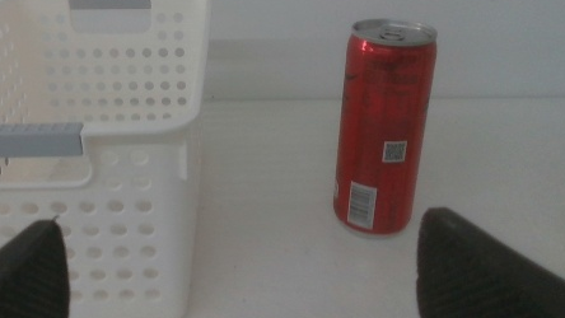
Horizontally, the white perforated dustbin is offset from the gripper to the left.
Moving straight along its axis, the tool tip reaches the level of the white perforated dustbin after 5.6 in.
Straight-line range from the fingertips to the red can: 10.4 in.
